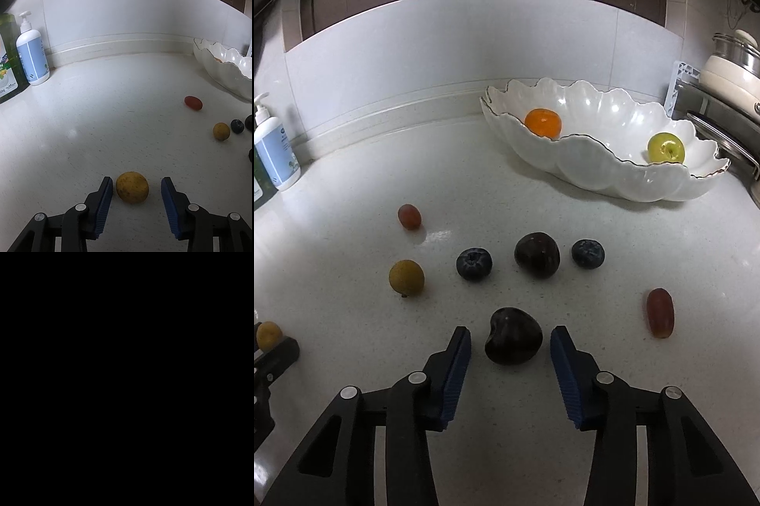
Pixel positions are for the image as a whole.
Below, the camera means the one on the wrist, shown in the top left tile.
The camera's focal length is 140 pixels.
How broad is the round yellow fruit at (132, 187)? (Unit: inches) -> 1.0
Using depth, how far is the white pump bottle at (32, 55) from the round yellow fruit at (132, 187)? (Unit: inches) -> 12.4
